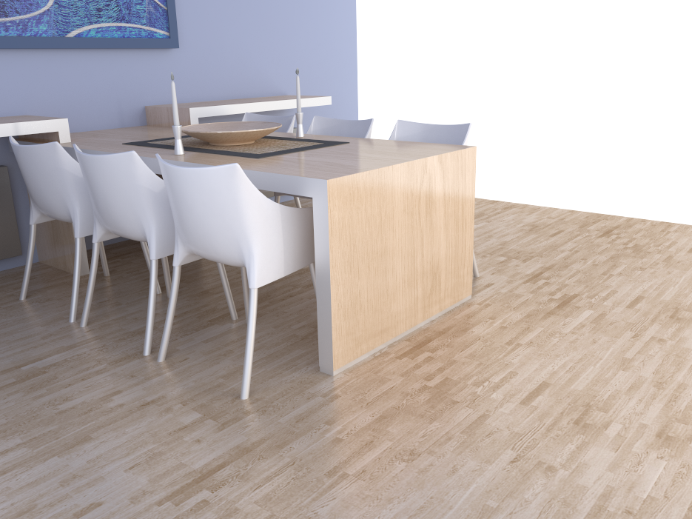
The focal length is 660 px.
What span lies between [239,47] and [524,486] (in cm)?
387

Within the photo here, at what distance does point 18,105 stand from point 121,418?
7.52 feet

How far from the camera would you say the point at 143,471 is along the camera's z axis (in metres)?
1.86

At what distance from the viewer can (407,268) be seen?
2638 millimetres

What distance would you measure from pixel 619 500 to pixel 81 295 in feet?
8.61

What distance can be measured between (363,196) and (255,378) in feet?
2.50

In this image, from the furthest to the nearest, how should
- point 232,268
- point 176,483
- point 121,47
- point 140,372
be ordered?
point 121,47
point 232,268
point 140,372
point 176,483

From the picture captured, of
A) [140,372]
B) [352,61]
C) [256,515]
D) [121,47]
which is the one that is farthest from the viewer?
[352,61]

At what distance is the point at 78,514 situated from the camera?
66.6 inches

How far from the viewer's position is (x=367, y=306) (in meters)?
2.47

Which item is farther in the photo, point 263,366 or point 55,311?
point 55,311

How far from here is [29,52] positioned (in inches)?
143

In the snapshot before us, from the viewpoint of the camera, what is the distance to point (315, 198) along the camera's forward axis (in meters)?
2.23

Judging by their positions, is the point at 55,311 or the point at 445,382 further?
the point at 55,311

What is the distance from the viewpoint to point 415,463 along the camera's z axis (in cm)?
186

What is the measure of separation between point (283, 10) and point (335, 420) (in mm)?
3799

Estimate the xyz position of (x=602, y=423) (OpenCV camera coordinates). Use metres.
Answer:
(0.80, 0.51, 2.03)

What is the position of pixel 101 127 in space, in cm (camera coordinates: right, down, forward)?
(-149, -81, 403)

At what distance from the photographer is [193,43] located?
443cm

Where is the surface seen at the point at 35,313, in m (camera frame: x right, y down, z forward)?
(-1.44, 0.25, 3.07)

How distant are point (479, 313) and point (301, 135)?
1302 mm

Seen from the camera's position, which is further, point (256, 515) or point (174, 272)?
point (174, 272)

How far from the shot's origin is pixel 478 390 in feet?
7.39
